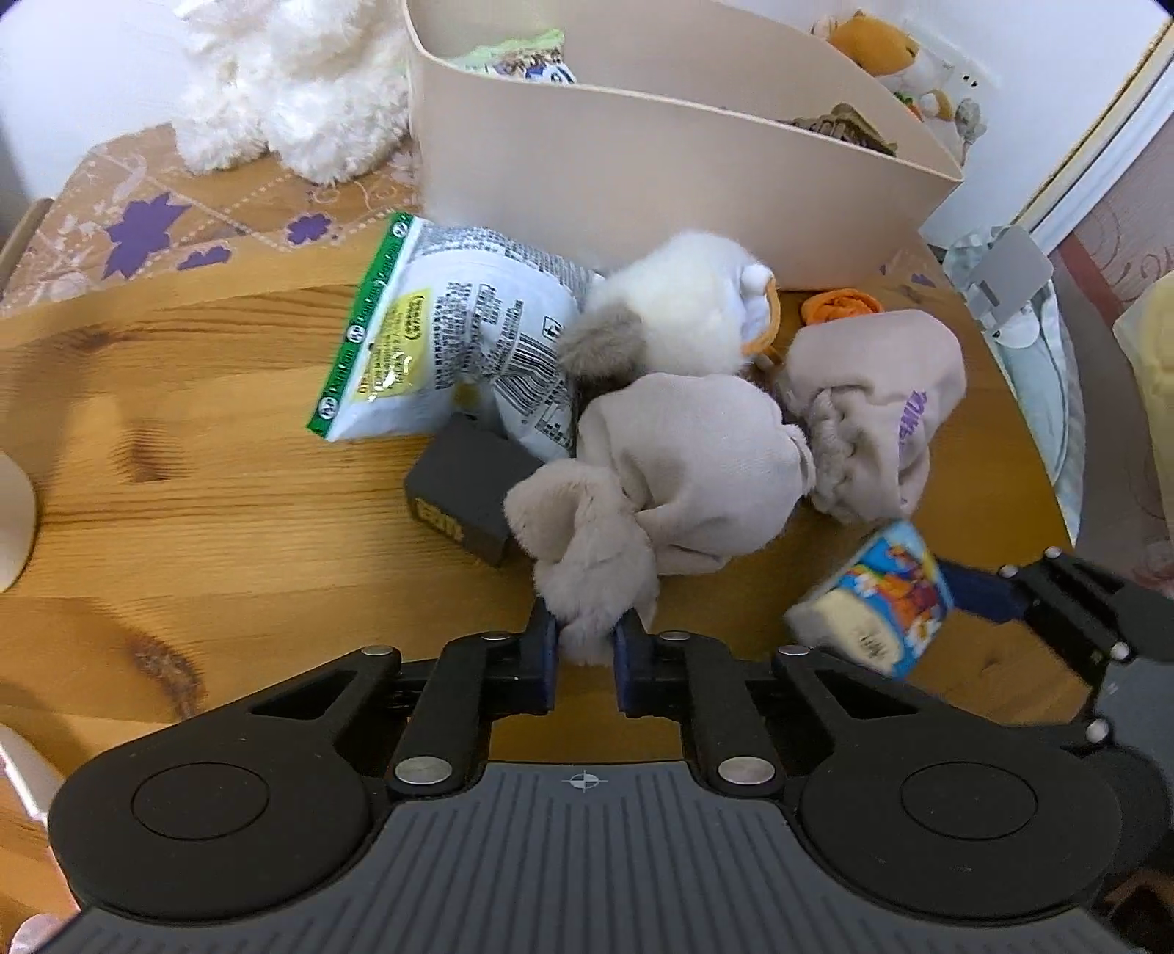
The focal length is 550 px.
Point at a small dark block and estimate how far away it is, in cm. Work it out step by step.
Pixel: (458, 485)
Edge pixels: (444, 534), (501, 436)
Size in the image = sqrt((501 - 444)**2 + (534 - 436)**2) = 113 px
Real size ~ 3.9 cm
Depth = focal length * real size / size in the image = 550 * 3.9 / 113 = 19.0 cm
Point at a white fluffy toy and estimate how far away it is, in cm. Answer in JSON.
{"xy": [303, 81], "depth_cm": 19.2}
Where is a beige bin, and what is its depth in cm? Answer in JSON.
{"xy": [662, 140], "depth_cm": 15.6}
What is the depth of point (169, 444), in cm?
18.3
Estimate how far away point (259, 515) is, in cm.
18.2
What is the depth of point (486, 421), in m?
0.20
